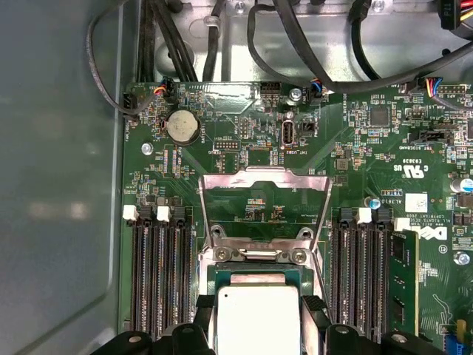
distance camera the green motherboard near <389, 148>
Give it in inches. 7.1 inches.
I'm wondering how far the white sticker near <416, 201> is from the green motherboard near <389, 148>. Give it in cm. 3.6 centimeters.
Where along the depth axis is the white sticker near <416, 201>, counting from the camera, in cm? 17.7 centimeters.
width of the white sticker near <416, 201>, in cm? 1.3 centimeters.
